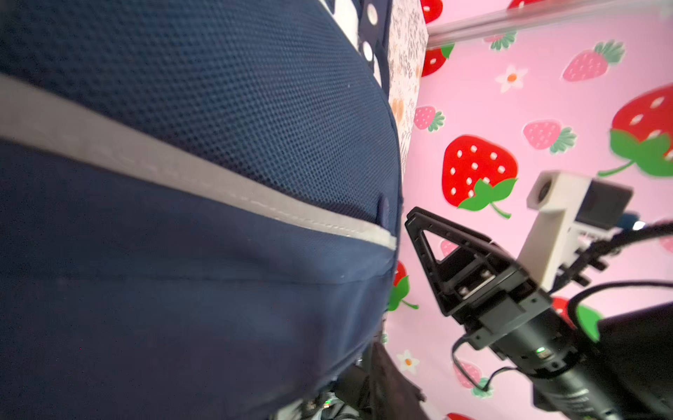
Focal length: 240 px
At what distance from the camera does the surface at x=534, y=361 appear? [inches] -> 7.4 inches.
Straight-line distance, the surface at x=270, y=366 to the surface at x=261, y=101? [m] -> 0.083 meters.
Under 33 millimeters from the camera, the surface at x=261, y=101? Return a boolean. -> False
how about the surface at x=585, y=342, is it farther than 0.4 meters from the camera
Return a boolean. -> False
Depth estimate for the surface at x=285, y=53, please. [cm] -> 7.6 centimeters.
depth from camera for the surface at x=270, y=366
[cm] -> 8.4 centimeters.
